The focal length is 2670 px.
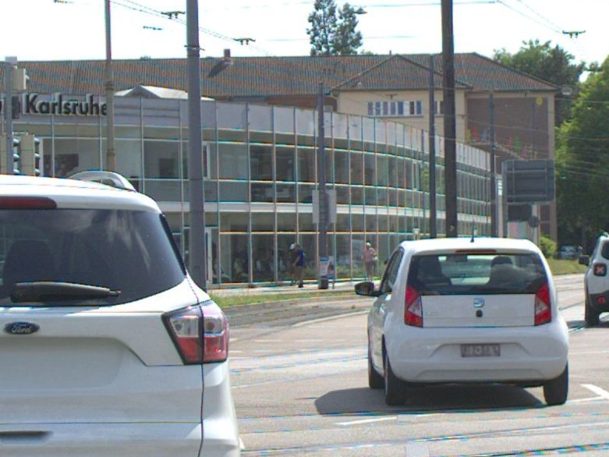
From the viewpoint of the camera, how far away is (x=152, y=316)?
8.83 meters

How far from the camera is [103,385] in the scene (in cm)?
888

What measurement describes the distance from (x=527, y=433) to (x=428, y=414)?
2.53m

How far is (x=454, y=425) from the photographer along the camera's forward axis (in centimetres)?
2106

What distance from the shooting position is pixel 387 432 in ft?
66.0

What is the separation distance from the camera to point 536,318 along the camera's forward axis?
75.0ft

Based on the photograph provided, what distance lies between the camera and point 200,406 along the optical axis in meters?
8.89

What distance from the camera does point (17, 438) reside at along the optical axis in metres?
8.68

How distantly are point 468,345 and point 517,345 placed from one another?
1.36 feet

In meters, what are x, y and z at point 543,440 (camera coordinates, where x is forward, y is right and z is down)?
(19.11, 1.70, 1.50)

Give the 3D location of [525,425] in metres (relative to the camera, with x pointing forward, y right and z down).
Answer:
(20.92, 1.72, 1.53)

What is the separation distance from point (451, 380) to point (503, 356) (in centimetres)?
50

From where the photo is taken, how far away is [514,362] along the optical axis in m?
22.8

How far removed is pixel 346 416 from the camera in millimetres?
22460

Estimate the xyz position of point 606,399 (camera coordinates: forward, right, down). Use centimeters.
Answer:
(2432, 274, 154)

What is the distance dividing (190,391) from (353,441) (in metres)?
10.6
